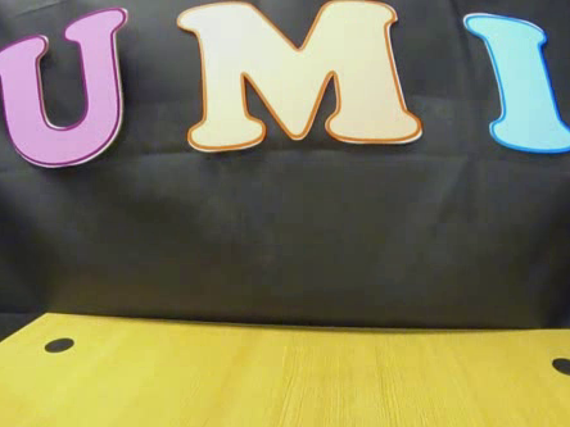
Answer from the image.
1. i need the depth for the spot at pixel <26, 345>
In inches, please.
24.0 in
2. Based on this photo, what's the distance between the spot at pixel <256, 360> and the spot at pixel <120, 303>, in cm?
30.3 cm
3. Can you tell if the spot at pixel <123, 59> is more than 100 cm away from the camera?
no
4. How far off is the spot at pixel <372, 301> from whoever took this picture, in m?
0.674 m
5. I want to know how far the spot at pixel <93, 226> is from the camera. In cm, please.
67.5 cm
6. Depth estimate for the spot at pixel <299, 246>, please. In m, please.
0.670 m
